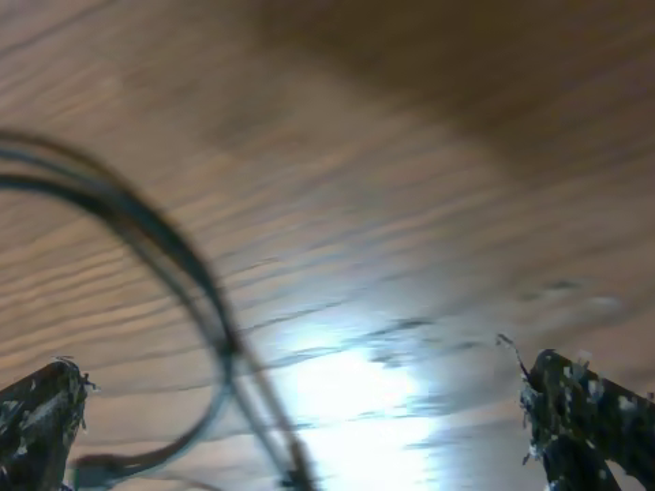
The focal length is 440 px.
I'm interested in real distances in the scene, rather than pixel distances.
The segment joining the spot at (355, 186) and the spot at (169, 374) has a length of 112 mm.
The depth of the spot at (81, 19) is 152 mm.
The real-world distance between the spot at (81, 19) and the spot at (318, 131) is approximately 96 mm.
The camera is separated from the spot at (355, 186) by 153 mm.
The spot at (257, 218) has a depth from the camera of 161 mm.
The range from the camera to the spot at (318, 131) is 150 mm.
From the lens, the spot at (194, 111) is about 154 mm away.
